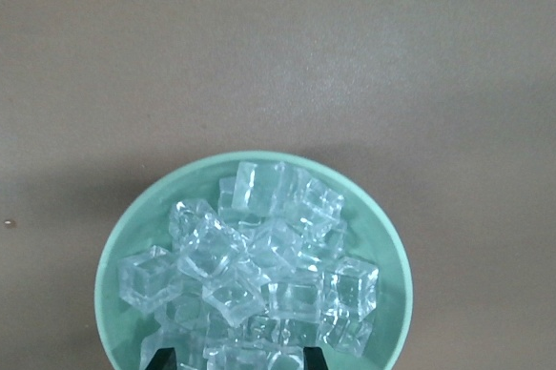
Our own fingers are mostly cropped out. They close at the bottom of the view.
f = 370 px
side offset from the fingertips to the ice near (253,287) = 0.6 cm right
tool tip to the ice near (253,287) along axis = 0.8 cm
